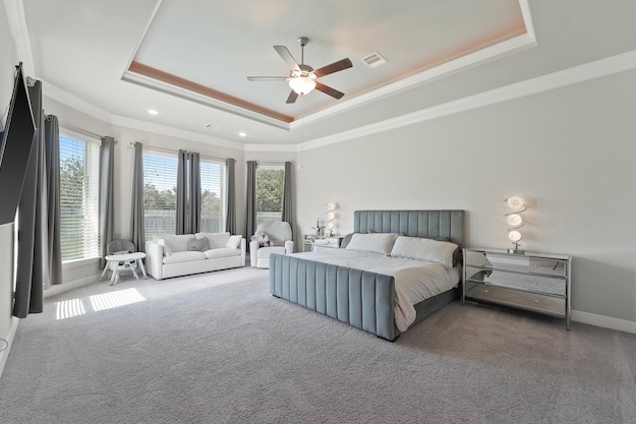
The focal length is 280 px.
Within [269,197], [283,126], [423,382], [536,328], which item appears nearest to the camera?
[423,382]

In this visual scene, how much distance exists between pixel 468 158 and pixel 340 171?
8.63 feet

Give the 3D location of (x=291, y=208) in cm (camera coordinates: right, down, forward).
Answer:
(-69, -8, 714)

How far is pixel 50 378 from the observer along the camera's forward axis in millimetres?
2059

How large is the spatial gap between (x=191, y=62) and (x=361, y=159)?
11.3 feet

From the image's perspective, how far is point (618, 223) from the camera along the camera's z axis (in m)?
3.14

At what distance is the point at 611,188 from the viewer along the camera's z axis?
10.4 ft

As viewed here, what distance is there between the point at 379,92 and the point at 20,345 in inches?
197

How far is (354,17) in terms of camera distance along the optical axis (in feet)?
9.04

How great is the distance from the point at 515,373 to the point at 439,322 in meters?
1.03

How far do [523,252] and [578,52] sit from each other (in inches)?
90.5

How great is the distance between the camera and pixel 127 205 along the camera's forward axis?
5.36 meters

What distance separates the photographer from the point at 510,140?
391 centimetres

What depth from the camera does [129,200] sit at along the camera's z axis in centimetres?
538

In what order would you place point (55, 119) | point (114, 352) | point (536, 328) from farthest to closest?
point (55, 119)
point (536, 328)
point (114, 352)

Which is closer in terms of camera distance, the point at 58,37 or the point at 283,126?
the point at 58,37

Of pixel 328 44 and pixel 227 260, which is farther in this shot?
pixel 227 260

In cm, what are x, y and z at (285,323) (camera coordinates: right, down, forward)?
(-37, 128, 316)

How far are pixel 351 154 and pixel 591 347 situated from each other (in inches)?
180

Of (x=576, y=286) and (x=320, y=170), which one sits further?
(x=320, y=170)

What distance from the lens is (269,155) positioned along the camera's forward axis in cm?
721

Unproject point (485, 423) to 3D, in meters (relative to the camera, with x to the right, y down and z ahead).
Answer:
(1.03, 1.29, 1.69)

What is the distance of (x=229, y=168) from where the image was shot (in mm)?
6819
